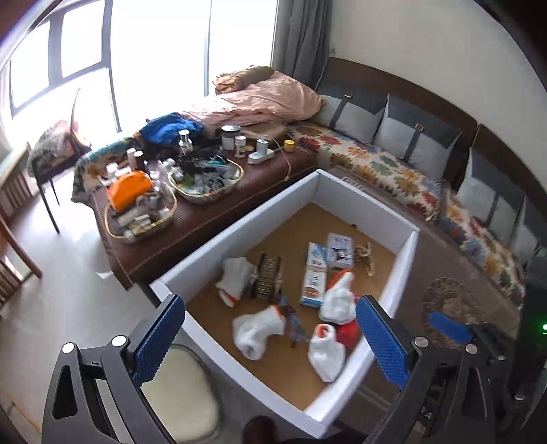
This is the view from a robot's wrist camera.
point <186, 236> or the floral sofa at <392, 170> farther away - the floral sofa at <392, 170>
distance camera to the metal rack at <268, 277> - 37.2 cm
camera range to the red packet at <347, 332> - 32.5 cm
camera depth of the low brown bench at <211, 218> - 64.3 cm
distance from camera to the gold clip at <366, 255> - 44.8 cm
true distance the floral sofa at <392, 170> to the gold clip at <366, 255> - 84.4 cm
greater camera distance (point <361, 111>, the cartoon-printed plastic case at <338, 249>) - point <361, 111>
